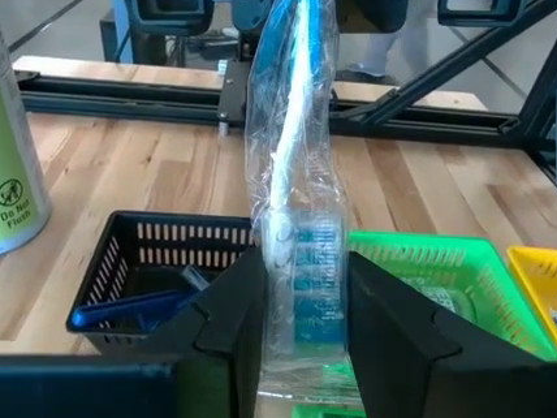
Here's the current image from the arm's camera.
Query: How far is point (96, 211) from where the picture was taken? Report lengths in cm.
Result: That's 41.5 centimetres.
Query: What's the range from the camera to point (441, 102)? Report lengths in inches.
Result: 27.2 inches from the camera.
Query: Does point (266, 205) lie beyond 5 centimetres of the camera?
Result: Yep.
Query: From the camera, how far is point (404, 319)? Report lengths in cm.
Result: Point (404, 319) sits about 7.1 centimetres away.
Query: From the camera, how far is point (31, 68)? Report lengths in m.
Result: Estimated at 0.628 metres.
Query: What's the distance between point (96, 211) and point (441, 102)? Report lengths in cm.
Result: Straight line: 55.4 centimetres.
